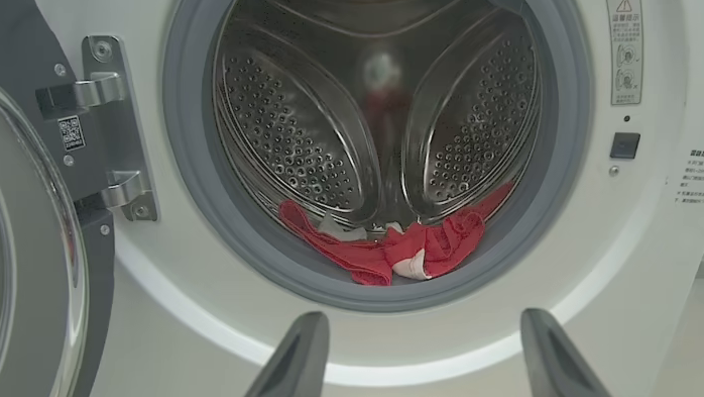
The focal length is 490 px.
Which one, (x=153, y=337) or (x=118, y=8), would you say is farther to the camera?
(x=153, y=337)

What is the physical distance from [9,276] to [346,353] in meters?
0.293

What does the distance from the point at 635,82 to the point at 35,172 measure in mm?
406

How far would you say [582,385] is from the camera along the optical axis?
77mm

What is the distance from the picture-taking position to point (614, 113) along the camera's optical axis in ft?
1.293

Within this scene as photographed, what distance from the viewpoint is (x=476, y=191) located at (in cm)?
48.0

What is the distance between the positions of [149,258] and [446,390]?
309mm

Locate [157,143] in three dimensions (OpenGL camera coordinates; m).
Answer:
(-0.155, 0.042, -0.434)

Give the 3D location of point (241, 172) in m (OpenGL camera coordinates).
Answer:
(-0.096, 0.022, -0.464)

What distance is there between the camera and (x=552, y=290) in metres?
0.452

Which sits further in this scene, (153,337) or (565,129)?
(153,337)

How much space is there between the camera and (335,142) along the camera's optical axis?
514mm

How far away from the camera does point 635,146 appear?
15.73 inches

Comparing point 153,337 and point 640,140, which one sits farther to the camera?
point 153,337

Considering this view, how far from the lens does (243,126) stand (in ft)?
1.537

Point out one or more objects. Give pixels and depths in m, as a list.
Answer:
- clothes (390,249): 0.507 m

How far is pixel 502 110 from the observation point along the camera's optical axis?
17.70 inches

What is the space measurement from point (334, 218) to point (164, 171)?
0.170 meters
